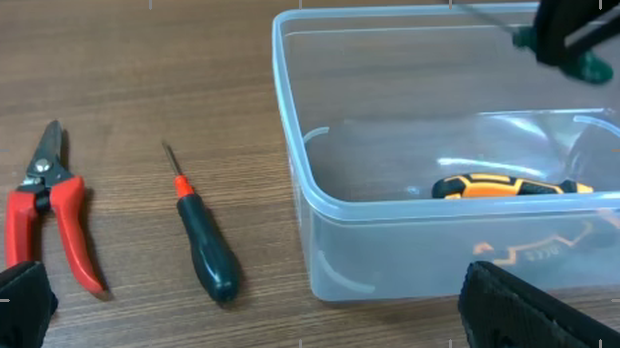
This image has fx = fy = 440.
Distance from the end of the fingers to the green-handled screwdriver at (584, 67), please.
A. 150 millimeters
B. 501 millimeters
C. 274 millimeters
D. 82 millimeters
C
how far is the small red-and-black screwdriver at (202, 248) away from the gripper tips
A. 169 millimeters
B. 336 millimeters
A
